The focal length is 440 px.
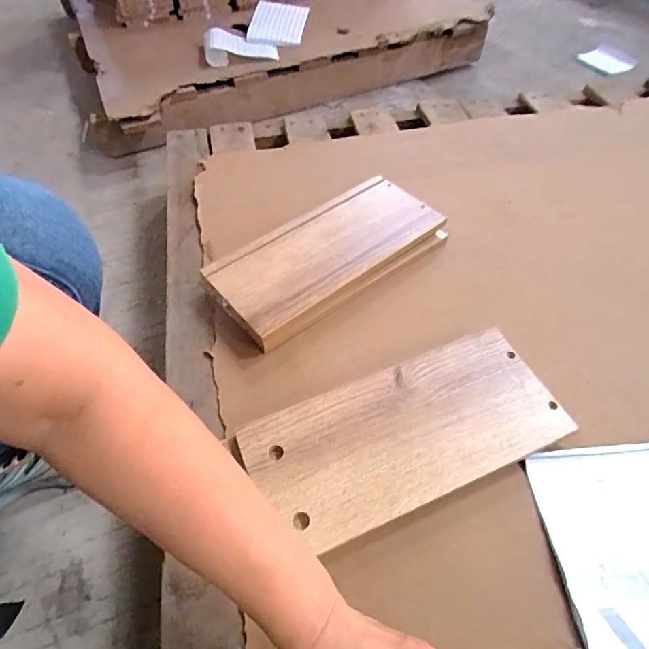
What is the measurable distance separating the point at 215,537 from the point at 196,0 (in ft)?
4.508

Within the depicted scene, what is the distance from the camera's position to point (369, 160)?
0.741 meters

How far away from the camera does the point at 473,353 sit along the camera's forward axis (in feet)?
1.501

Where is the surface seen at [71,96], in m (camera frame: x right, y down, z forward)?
(-0.696, -0.629, 1.200)

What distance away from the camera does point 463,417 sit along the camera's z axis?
41.4cm

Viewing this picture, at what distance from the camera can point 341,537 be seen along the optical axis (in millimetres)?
359

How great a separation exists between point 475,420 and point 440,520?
9.6 cm

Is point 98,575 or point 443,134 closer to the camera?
point 98,575

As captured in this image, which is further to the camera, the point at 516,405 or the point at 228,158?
the point at 228,158

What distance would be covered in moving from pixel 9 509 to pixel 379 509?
1.471ft

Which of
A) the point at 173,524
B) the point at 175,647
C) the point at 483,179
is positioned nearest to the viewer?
the point at 173,524

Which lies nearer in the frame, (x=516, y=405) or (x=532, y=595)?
(x=532, y=595)

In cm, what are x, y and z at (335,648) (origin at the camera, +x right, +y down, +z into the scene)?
(0.6, 17.6, 23.6)

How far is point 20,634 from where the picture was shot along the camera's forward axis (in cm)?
44.5

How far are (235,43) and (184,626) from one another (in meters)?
1.140

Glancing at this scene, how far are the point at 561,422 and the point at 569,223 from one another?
0.333 metres

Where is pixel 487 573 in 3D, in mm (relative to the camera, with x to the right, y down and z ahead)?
(135, 206, 361)

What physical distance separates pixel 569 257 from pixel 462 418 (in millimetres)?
313

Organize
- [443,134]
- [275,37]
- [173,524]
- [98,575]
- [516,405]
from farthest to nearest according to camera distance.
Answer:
[275,37] → [443,134] → [98,575] → [516,405] → [173,524]

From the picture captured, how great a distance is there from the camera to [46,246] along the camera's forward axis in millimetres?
264

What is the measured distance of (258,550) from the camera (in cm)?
24.4

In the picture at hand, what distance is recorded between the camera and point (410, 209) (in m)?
0.585

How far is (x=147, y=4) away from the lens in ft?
3.785
